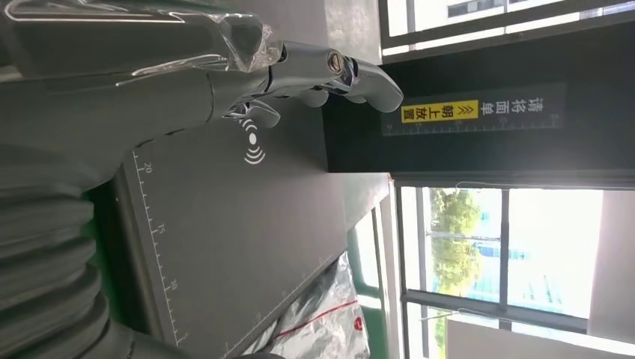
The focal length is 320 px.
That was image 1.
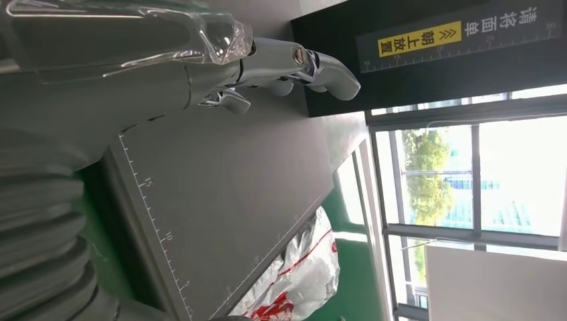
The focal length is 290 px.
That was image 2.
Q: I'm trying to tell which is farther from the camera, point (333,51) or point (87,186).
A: point (333,51)
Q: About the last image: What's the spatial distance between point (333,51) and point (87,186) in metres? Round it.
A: 0.27
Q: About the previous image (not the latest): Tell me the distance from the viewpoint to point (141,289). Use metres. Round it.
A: 0.21
